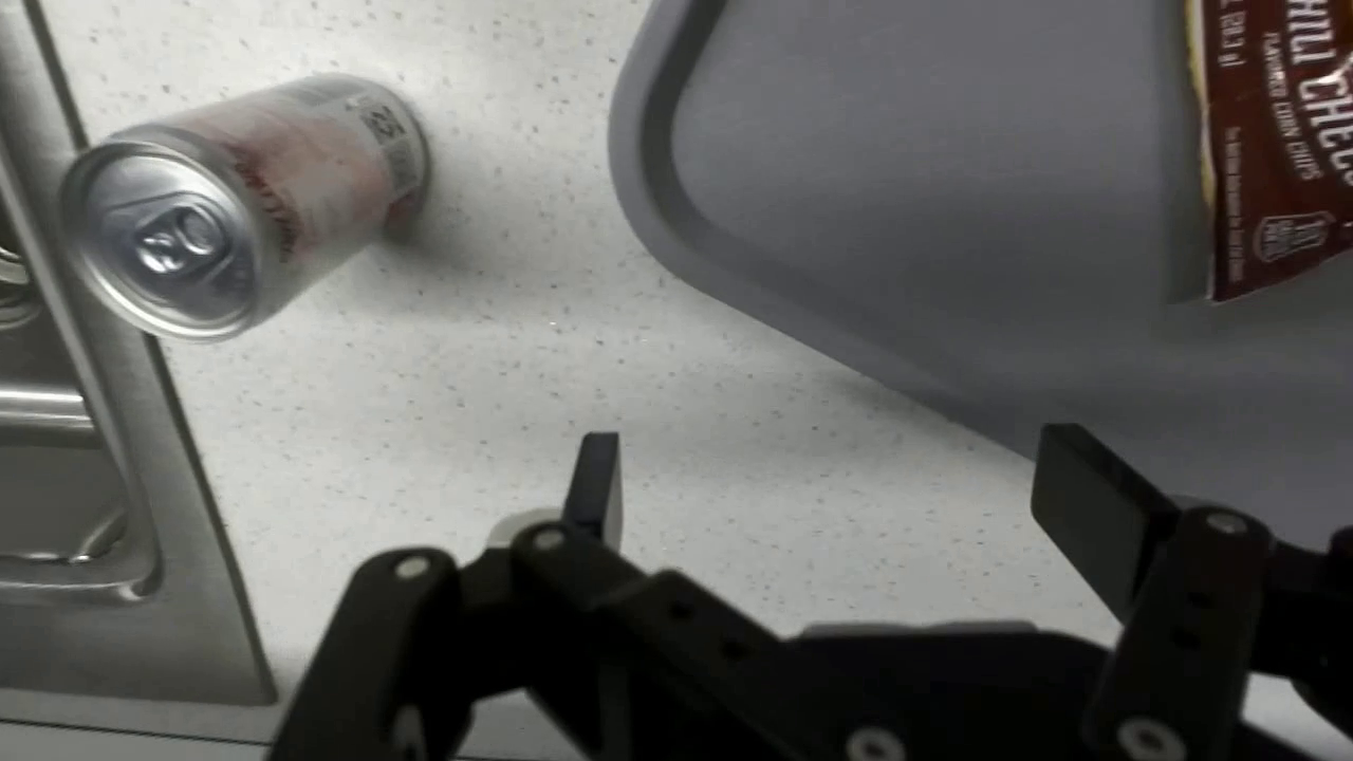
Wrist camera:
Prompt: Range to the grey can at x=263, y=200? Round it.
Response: approximately 0.19 m

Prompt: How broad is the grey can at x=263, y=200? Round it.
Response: approximately 0.06 m

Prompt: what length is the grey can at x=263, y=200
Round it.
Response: approximately 0.11 m

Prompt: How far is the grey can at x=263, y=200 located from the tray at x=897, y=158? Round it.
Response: approximately 0.20 m

